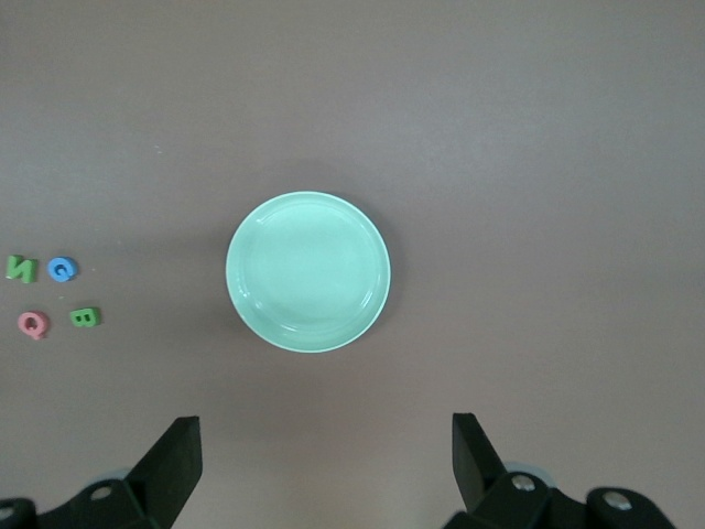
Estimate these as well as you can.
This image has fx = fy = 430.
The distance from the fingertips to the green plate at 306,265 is 37.7cm.
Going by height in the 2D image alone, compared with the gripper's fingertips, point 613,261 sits higher.
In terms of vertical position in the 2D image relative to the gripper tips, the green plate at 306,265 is further up.
